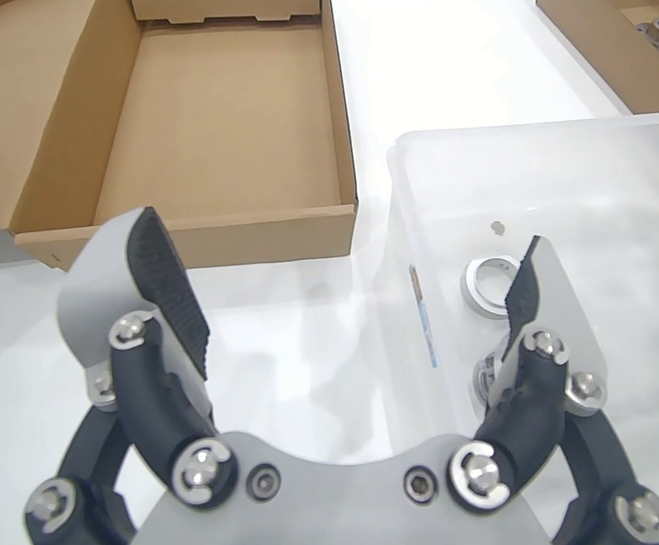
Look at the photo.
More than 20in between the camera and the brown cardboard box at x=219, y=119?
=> no
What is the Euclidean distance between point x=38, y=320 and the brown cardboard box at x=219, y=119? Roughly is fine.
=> 9in
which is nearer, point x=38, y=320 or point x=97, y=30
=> point x=38, y=320
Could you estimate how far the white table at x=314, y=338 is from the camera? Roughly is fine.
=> 10in
